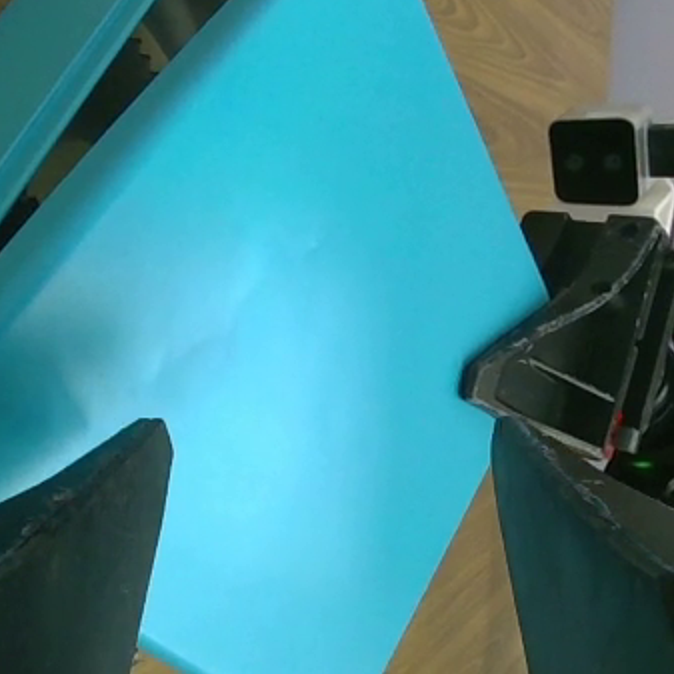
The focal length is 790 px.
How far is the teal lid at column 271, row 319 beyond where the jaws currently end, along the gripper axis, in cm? 4.9 centimetres.
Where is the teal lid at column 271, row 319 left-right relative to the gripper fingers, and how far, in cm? 1.4 centimetres left.
